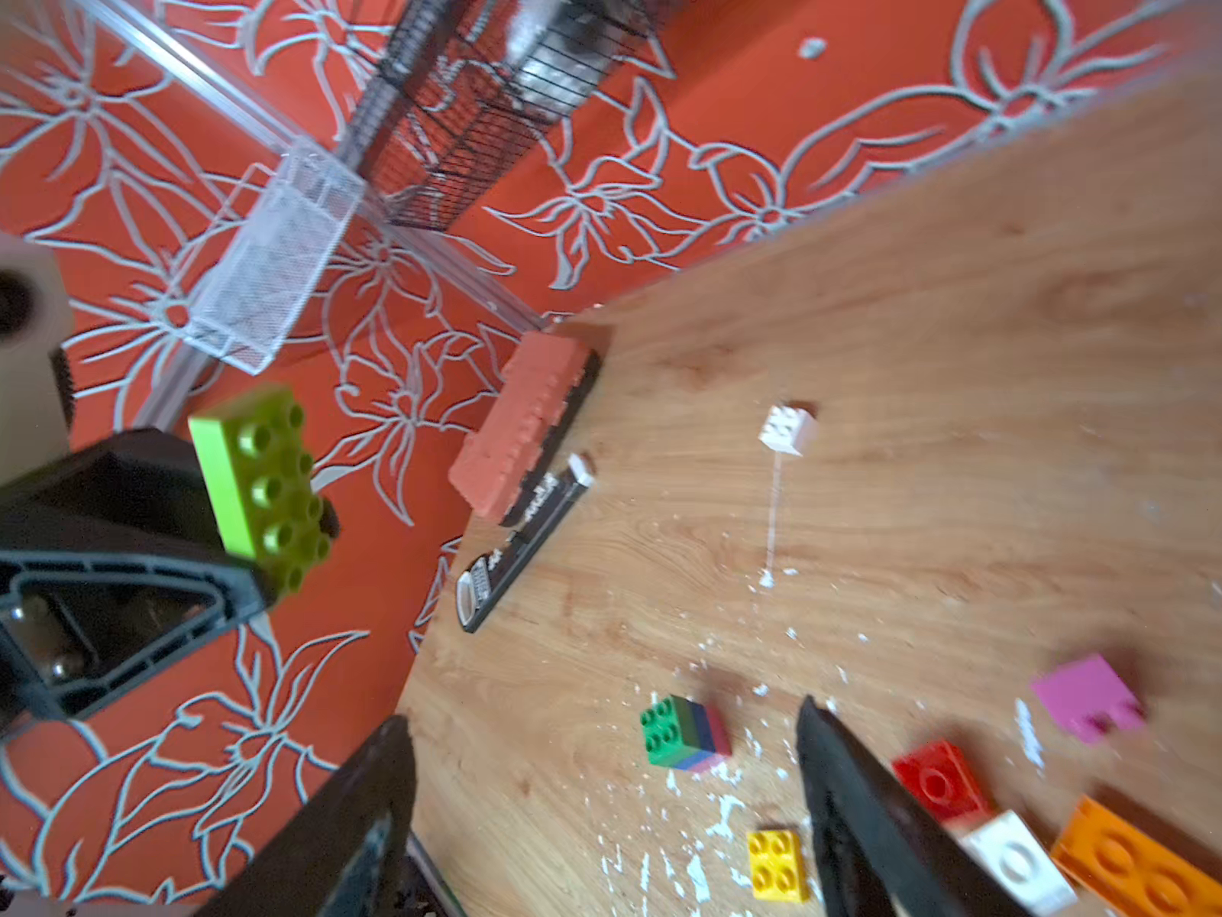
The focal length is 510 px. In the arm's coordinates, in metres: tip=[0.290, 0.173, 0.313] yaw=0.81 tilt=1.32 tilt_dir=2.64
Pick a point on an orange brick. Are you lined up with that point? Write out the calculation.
Orange brick: at (1143, 880)
Spot straight below the gripper: (1023, 879)
Offset right in the picture ≈ 0.044 m
Offset up in the picture ≈ -0.003 m
Picture right, in the arm's axes = (cos(yaw), sin(yaw)) = (cos(0.81), sin(0.81)) = (0.689, 0.724)
Picture up, in the arm's axes = (-sin(yaw), cos(yaw)) = (-0.724, 0.689)
Move = offset right · picture right + offset up · picture up = 0.044 · (0.689, 0.724) + (-0.003) · (-0.724, 0.689) = (0.032, 0.030) m
Goal = tip + move = (0.290, 0.173) + (0.032, 0.030) = (0.322, 0.203) m
Length of the move = √(0.032² + 0.030²) = 0.044 m
Lined up (within 0.02 m)? 0.044 ≥ 0.02, so no
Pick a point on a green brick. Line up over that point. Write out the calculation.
Green brick: at (257, 463)
Spot straight below the gripper: (1023, 879)
Offset right in the picture ≈ -0.093 m
Offset up in the picture ≈ 0.079 m
Picture right, in the arm's axes = (cos(yaw), sin(yaw)) = (cos(0.81), sin(0.81)) = (0.689, 0.724)
Picture up, in the arm's axes = (-sin(yaw), cos(yaw)) = (-0.724, 0.689)
Move = offset right · picture right + offset up · picture up = -0.093 · (0.689, 0.724) + 0.079 · (-0.724, 0.689) = (-0.121, -0.013) m
Goal = tip + move = (0.290, 0.173) + (-0.121, -0.013) = (0.169, 0.160) m
Length of the move = √((-0.121)² + (-0.013)²) = 0.122 m
Lined up before moving (within 0.02 m)? 0.122 ≥ 0.02, so no
